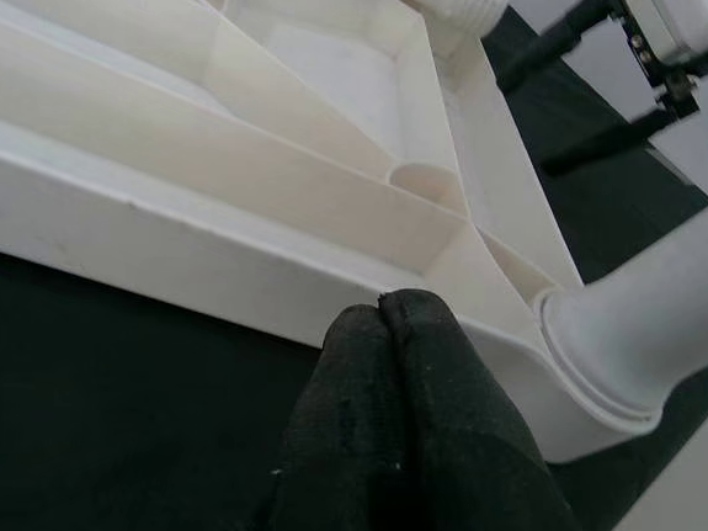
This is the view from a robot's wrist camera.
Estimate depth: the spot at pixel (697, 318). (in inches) The estimated depth of the spot at pixel (697, 318) from the camera is 6.3 inches.
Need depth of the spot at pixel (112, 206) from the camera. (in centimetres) The distance between the lens and the spot at pixel (112, 206) is 13.0 centimetres.
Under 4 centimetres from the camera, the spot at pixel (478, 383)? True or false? False
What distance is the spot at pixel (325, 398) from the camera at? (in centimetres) The distance from the camera to the spot at pixel (325, 398) is 6.7 centimetres.
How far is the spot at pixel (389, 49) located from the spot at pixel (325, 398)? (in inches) Going straight from the spot at pixel (389, 49) to the spot at pixel (325, 398) covers 13.0 inches.
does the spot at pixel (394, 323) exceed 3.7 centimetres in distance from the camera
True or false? True
